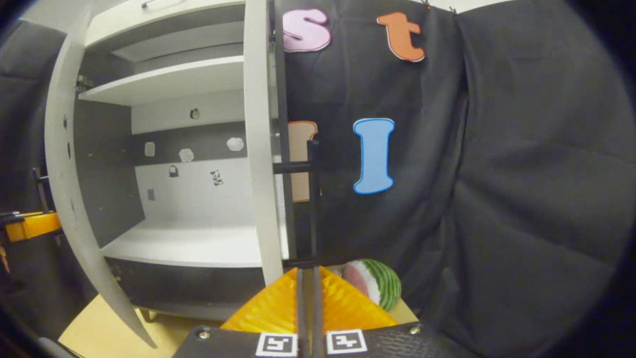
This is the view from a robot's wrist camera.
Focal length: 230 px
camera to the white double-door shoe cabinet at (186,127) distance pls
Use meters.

0.622 meters

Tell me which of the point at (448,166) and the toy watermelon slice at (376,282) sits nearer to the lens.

The toy watermelon slice at (376,282)

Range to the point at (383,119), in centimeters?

74.1 centimeters

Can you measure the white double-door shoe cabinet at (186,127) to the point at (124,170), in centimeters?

27.1 centimeters

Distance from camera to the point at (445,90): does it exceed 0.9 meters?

No

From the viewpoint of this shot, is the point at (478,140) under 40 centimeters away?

No

